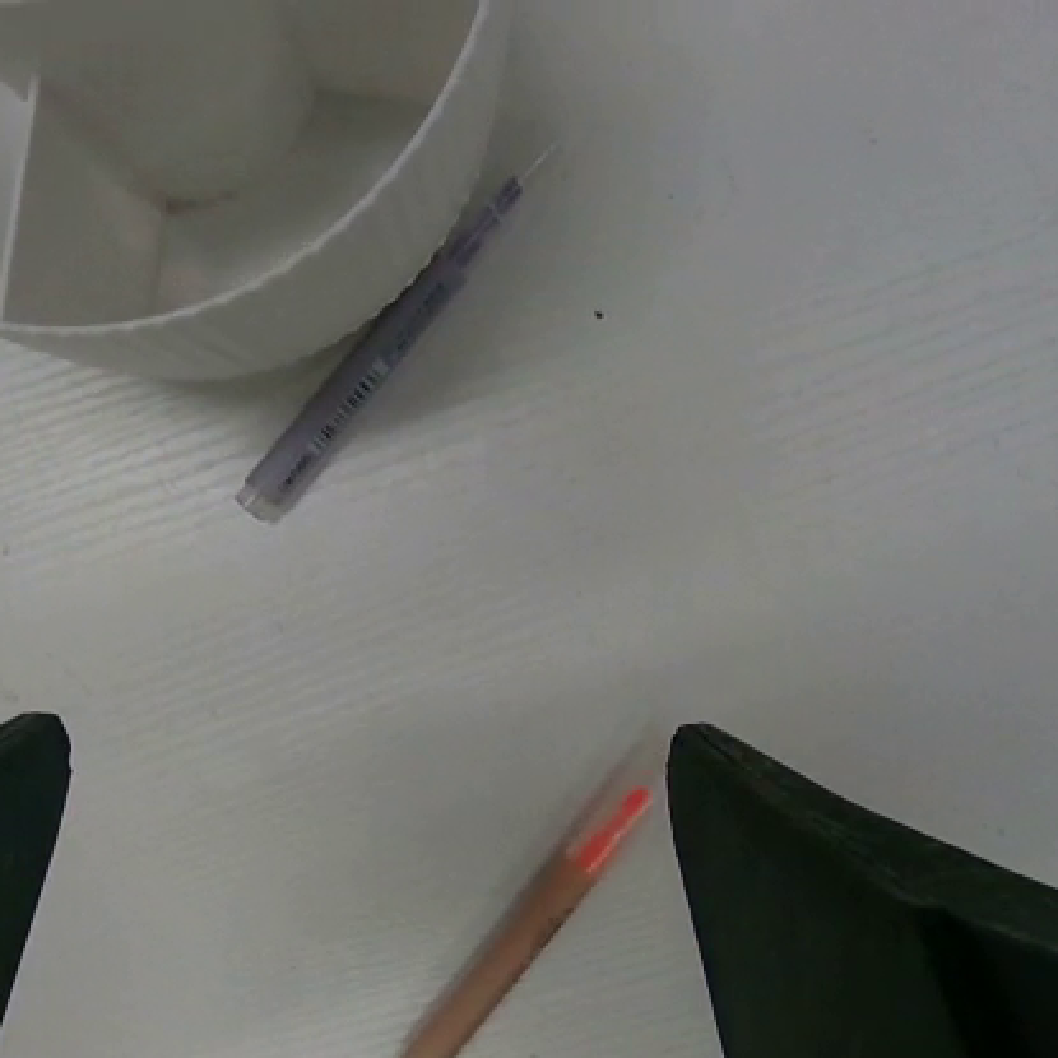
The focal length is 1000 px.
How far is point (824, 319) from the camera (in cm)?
24.5
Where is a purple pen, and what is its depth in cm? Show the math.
Position in the image: (309, 444)
Edges: (252, 514), (521, 174)
Size in pixels = √((521 − 252)² + (514 − 174)²) = 434 px
Actual size ≈ 11.0 cm
Depth = focal length × actual size ÷ size in pixels = 1000 × 11.0 ÷ 434 = 25.3 cm
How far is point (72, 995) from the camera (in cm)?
28.5
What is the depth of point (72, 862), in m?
0.280
